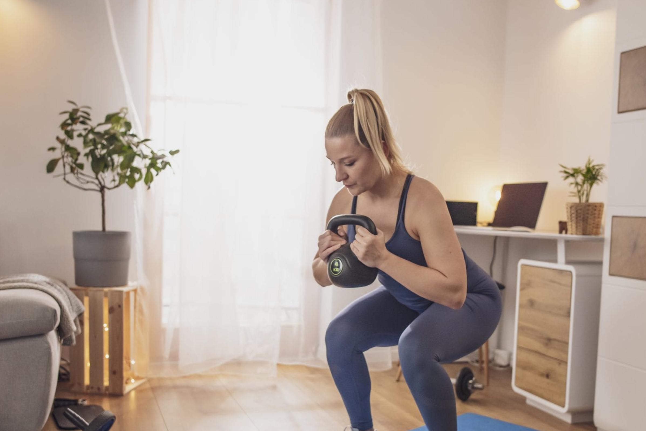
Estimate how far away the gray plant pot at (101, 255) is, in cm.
309.4
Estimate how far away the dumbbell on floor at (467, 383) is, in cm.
322.1
